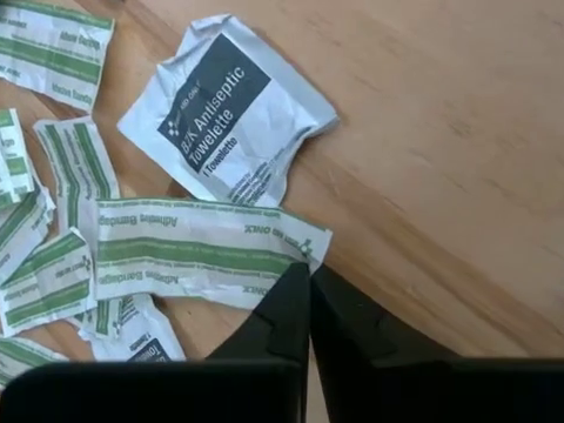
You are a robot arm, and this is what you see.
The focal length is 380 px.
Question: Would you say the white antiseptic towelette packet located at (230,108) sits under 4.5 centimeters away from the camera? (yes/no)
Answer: no

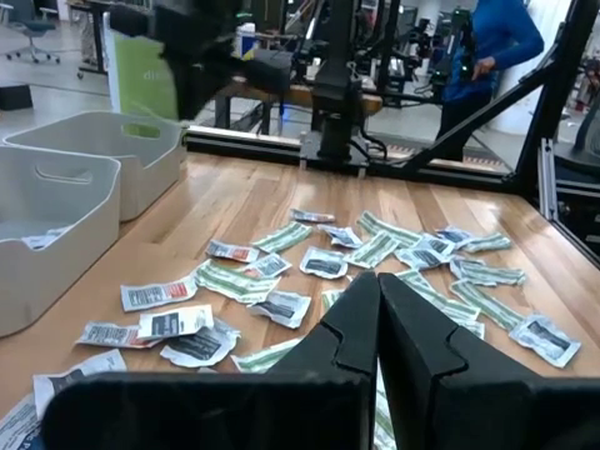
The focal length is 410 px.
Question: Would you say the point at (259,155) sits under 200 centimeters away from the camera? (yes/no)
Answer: yes

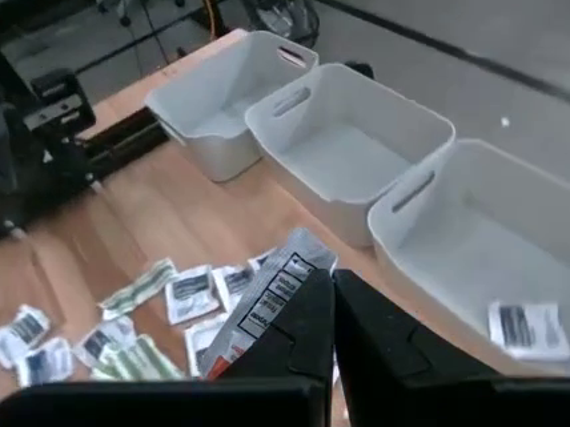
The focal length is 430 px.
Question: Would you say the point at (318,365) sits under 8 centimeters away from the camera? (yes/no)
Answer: yes

